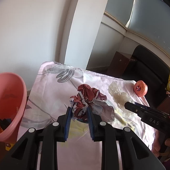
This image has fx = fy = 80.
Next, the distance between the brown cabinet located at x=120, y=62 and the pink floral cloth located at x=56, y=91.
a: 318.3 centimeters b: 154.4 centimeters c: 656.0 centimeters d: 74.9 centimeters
d
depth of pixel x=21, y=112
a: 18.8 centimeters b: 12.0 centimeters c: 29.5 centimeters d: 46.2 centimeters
b
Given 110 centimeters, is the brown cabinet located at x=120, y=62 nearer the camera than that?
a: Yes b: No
a
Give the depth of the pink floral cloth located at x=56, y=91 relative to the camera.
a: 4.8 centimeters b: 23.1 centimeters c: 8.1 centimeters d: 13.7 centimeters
b
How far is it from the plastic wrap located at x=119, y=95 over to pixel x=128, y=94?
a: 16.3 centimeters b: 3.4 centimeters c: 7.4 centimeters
a
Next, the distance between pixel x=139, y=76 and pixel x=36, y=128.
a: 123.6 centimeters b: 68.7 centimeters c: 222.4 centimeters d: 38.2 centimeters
a
